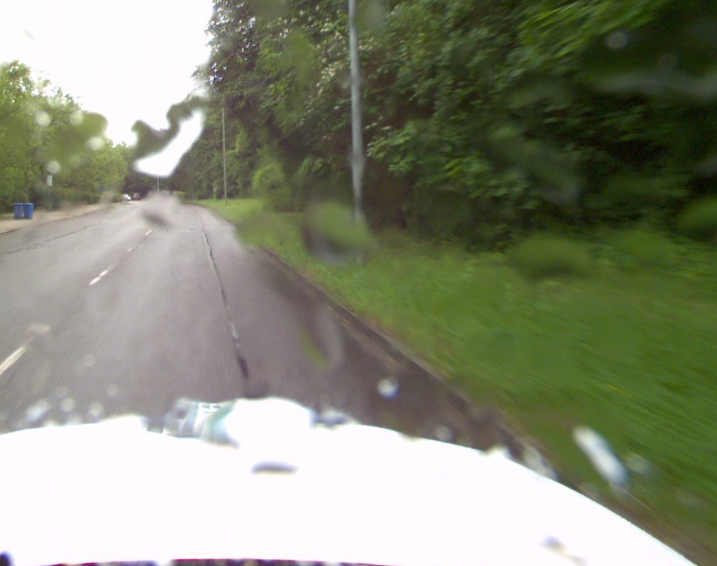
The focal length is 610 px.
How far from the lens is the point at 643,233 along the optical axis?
25.6 ft

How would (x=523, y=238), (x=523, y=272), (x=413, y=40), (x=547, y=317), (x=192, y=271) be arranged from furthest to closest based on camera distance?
(x=192, y=271) → (x=413, y=40) → (x=523, y=238) → (x=523, y=272) → (x=547, y=317)

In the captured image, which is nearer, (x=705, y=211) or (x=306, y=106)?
(x=705, y=211)

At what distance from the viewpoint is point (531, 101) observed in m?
9.95

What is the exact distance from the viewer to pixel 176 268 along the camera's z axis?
11.3m

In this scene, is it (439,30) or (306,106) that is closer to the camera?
(439,30)

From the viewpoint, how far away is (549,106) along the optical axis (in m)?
8.42

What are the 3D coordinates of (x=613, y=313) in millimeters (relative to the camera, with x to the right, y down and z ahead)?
(1888, 180, 5653)

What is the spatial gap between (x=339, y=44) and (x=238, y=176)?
51782 millimetres

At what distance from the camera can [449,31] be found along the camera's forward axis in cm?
964

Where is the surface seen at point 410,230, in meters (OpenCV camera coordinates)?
(0.97, -1.15, 13.91)

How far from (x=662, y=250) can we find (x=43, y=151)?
160 ft

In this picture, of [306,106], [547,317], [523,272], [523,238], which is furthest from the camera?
[306,106]

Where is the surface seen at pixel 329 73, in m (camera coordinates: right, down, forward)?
(-0.54, -3.83, 11.20)

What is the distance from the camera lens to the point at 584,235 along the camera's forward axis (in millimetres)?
8842

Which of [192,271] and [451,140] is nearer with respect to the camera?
[451,140]

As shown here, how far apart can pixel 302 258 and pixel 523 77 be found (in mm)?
4882

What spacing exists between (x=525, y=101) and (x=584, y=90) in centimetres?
232

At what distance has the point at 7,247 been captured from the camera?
15979mm

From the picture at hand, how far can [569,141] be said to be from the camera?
934 cm

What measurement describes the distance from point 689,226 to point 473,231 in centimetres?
322

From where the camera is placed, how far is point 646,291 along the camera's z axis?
633 cm

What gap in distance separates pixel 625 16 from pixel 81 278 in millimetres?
8388
